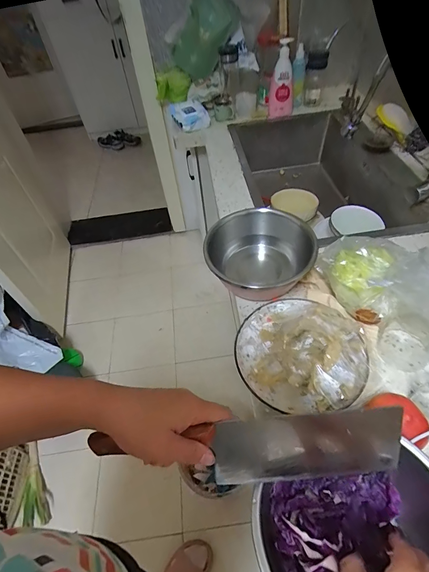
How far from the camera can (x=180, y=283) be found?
1.678m

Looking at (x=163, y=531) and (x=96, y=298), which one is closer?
(x=163, y=531)

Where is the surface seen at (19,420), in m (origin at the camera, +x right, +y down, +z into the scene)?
(-0.172, 0.118, 0.273)

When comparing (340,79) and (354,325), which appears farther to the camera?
(340,79)

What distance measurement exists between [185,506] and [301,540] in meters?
0.875

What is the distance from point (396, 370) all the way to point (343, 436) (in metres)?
0.253

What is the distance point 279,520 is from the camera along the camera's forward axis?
14.38 inches

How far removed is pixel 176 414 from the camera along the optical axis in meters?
0.284

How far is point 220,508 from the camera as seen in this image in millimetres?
1041

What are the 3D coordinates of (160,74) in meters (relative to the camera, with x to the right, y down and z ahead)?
(-0.233, -0.916, 1.339)

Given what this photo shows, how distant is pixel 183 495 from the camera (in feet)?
3.554

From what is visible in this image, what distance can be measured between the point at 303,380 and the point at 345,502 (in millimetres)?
155

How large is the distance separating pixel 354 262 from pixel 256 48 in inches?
45.66

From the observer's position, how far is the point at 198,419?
0.954 ft

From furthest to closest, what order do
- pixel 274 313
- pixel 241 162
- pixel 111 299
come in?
pixel 111 299
pixel 241 162
pixel 274 313

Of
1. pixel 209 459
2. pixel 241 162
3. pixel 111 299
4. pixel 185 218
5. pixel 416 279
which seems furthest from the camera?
pixel 185 218

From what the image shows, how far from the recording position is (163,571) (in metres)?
0.949

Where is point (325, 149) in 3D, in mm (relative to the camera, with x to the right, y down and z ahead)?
(434, -535, 1208)

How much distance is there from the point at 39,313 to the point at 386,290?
4.790ft

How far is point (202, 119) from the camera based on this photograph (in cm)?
110.5

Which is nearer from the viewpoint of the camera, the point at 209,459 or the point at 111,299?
the point at 209,459

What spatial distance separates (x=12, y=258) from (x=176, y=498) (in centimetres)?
119.0

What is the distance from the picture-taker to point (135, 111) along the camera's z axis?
7.649 feet
